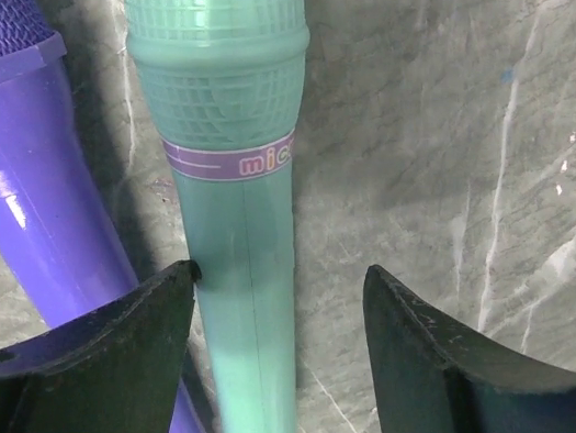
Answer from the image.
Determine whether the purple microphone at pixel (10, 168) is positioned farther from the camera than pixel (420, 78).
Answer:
No
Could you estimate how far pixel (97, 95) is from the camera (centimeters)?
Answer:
Approx. 15.4 centimeters
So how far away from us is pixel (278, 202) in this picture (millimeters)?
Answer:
Approx. 136 millimeters
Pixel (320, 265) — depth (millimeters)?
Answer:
Approx. 183 millimeters
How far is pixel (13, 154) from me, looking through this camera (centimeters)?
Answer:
Approx. 12.4 centimeters
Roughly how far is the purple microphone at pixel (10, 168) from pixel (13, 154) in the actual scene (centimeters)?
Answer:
Approx. 0.5 centimeters
